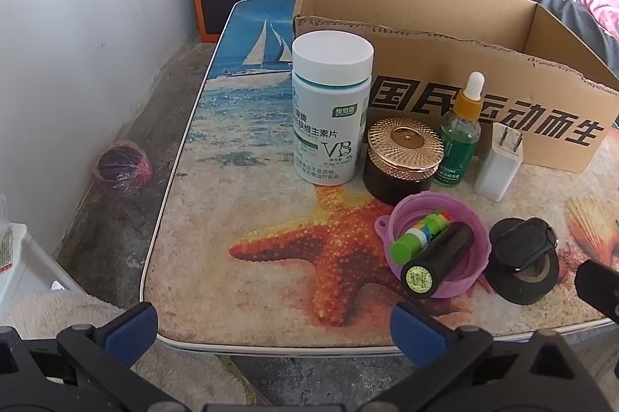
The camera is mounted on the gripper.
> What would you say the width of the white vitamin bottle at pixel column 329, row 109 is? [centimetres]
approximately 4.9 cm
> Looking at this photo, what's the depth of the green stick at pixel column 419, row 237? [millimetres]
approximately 206 mm
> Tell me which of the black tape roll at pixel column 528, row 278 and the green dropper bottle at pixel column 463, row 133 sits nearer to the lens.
the black tape roll
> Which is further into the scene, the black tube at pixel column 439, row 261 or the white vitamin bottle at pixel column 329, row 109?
the white vitamin bottle
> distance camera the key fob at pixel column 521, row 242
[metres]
approximately 0.209 m
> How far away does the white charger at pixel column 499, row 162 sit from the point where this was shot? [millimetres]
approximately 237 mm
